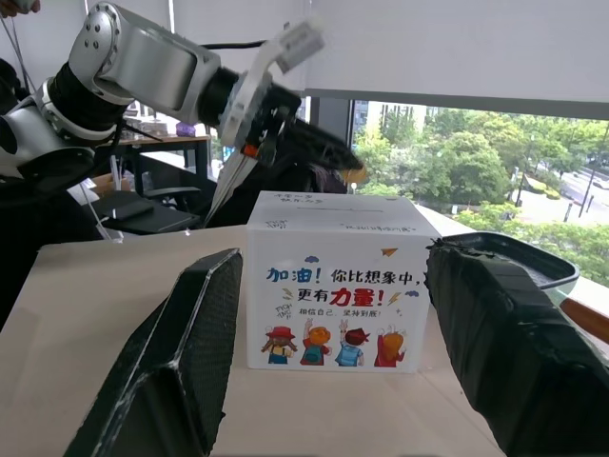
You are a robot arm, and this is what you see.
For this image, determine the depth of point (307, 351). Roughly 32.3 cm.
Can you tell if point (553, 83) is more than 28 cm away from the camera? Yep.
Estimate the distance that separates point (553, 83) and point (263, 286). Roughly 53.9 cm.
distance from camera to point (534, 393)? Roughly 6.1 cm.
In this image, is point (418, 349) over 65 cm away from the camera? Nope.
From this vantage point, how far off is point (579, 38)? Roughly 50.9 cm.
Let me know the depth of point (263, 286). Roughly 30.9 cm.
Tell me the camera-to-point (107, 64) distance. Roughly 27.9 cm.
